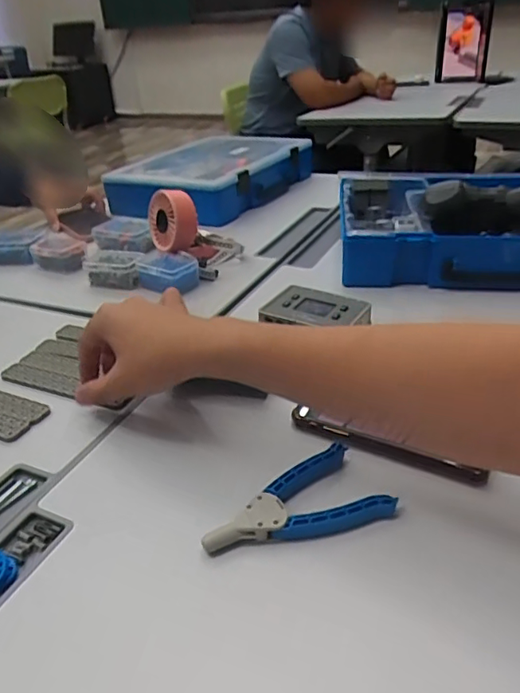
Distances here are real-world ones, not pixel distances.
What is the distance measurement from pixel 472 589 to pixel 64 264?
65.2 centimetres

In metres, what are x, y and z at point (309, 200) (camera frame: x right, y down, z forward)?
(0.098, -0.290, 1.087)

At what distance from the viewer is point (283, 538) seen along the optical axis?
363 millimetres

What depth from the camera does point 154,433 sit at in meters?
0.465

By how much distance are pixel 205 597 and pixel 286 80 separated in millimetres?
1944

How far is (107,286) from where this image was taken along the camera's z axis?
2.373 feet

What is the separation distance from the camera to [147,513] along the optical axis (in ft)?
1.282

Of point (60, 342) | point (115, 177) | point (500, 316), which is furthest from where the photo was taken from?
point (115, 177)

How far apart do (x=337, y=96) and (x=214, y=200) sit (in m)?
1.367

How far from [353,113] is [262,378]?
1599 millimetres

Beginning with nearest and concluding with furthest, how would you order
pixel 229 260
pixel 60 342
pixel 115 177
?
pixel 60 342 → pixel 229 260 → pixel 115 177

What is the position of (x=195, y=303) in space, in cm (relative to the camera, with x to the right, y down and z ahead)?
(-8.2, -5.4, 69.6)

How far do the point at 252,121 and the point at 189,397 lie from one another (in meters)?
1.777

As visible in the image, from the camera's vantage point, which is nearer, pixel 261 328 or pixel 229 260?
pixel 261 328

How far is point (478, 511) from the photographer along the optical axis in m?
0.383

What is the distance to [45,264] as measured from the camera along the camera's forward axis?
78.4 centimetres

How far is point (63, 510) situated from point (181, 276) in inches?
14.13

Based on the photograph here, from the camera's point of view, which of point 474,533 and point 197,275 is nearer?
point 474,533

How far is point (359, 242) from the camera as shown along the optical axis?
25.67 inches

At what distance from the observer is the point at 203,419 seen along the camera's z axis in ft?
1.577

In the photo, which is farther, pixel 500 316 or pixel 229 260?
pixel 229 260

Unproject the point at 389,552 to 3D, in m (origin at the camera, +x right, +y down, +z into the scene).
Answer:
(0.086, 0.137, 0.365)

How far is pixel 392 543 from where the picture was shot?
0.369 meters
